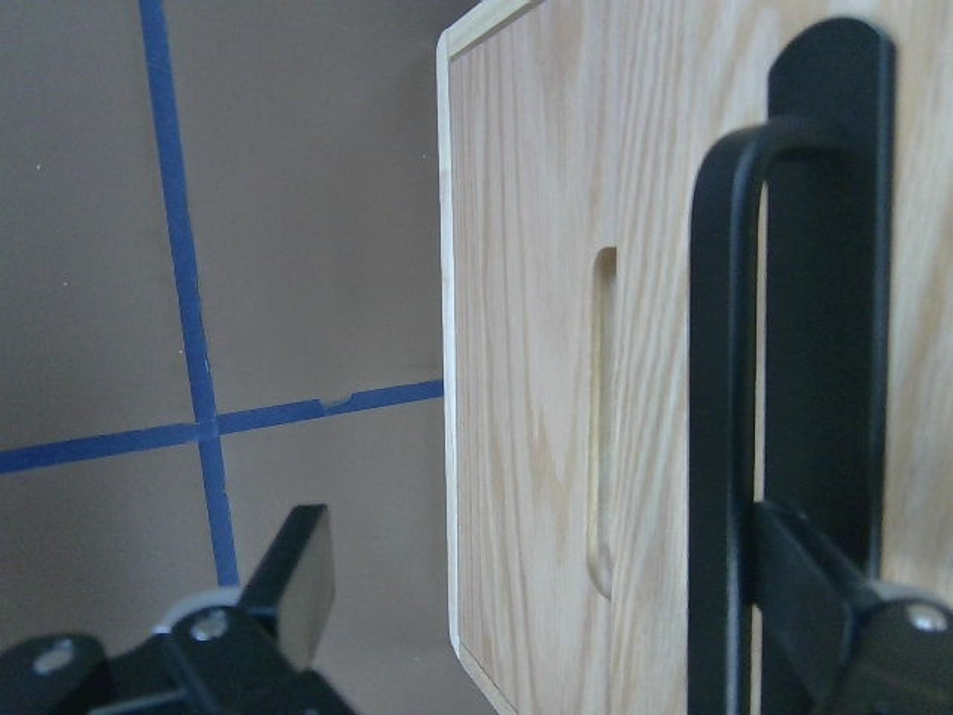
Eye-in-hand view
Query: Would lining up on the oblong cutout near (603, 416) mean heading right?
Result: Yes
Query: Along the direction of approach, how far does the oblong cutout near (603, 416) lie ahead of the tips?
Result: It's 9 cm.
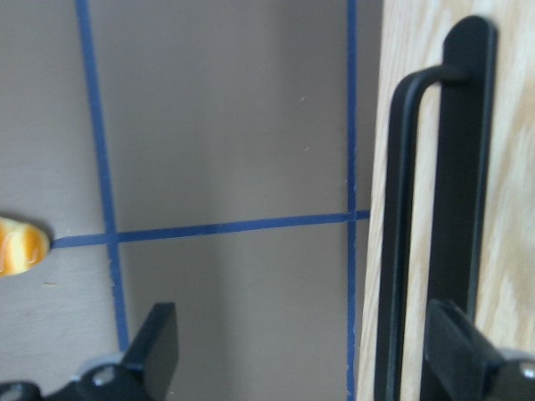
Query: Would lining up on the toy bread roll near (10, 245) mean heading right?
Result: No
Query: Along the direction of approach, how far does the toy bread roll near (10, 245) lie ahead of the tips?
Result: It's 18 cm.
